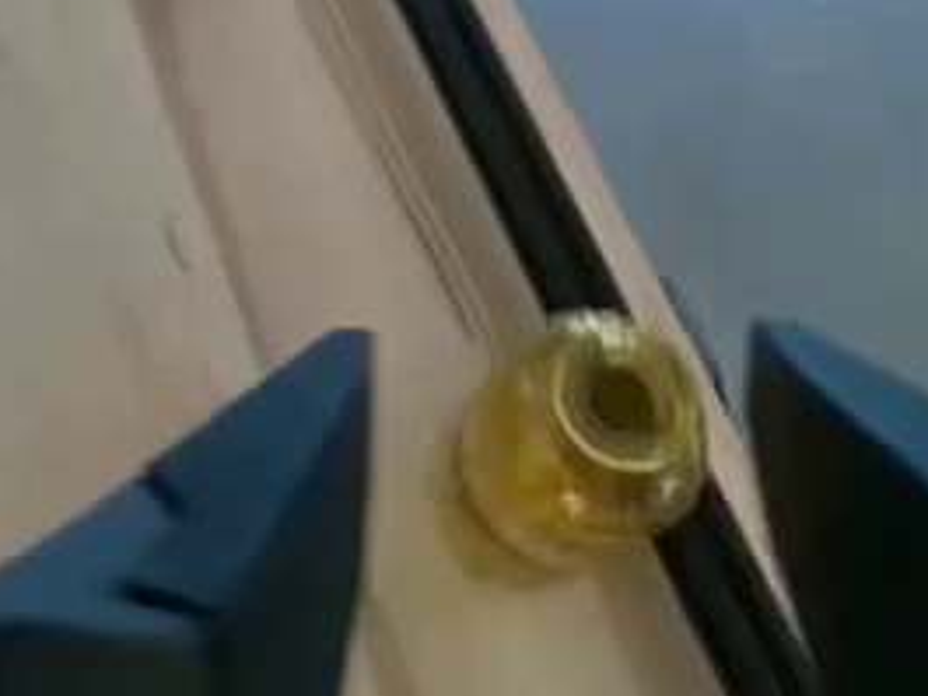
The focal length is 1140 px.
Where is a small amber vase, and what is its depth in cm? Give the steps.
Location: (586, 421)
Edge pixels: (514, 358), (656, 530)
Span in pixels = √((656 − 514)² + (530 − 358)²) = 223 px
Physical span ≈ 5.6 cm
Depth = focal length × physical span ÷ span in pixels = 1140 × 5.6 ÷ 223 = 28.6 cm
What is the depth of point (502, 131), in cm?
40.9
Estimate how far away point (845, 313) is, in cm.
146.9
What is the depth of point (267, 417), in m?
0.083
